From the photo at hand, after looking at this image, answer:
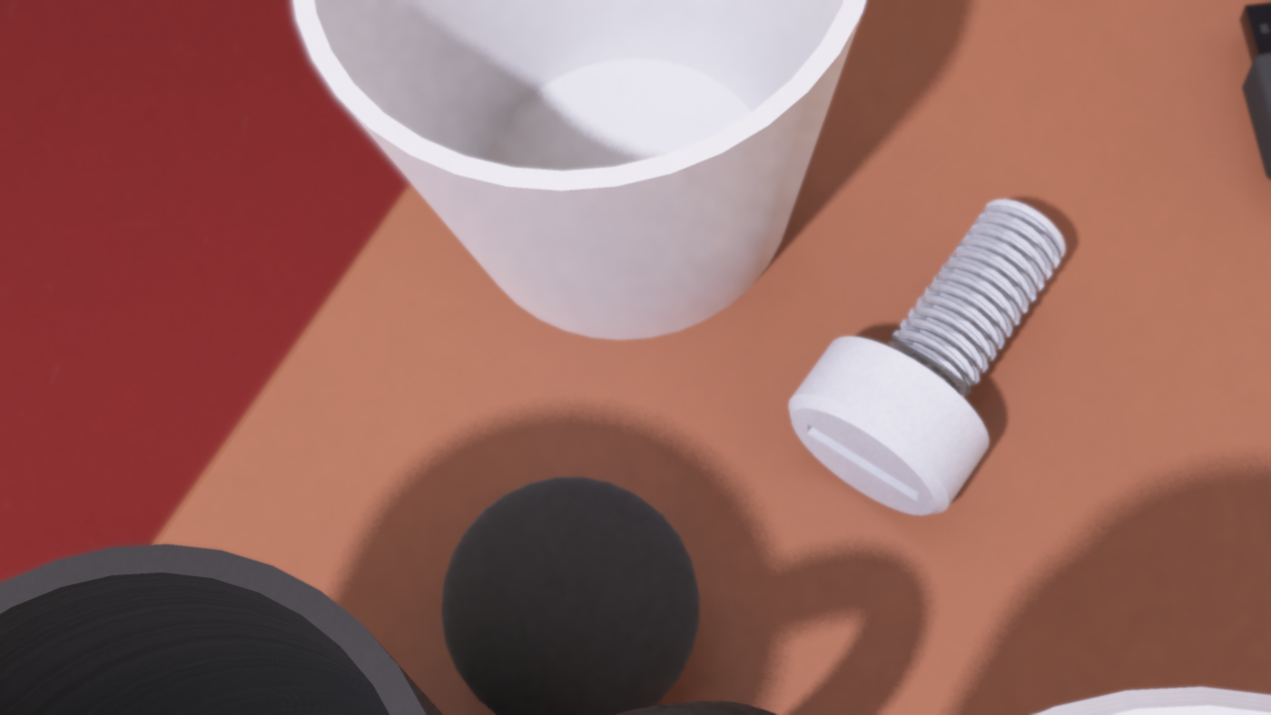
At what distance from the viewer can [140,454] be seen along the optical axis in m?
1.228

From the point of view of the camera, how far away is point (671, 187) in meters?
0.231

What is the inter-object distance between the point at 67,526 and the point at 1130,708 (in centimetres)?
116.4

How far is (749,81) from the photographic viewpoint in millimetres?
308

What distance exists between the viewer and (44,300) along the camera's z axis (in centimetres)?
128.8

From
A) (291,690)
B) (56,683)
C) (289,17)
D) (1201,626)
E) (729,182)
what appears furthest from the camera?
(289,17)

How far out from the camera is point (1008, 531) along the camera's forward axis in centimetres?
28.1

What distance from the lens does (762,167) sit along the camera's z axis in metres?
0.243

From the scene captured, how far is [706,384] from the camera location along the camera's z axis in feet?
0.972

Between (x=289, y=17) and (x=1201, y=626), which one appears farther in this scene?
(x=289, y=17)

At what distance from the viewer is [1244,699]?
0.140 meters

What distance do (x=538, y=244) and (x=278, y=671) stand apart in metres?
0.076

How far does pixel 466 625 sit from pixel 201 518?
2.73 inches

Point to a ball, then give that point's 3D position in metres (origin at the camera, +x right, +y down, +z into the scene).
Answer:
[570,602], at (-0.009, 0.035, 0.242)

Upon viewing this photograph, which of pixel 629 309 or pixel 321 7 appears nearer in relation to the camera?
pixel 321 7

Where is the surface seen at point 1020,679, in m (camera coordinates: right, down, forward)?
(0.062, 0.051, 0.271)

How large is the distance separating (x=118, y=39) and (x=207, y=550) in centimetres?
130.0

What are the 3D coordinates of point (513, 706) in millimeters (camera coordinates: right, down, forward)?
(-18, 51, 248)
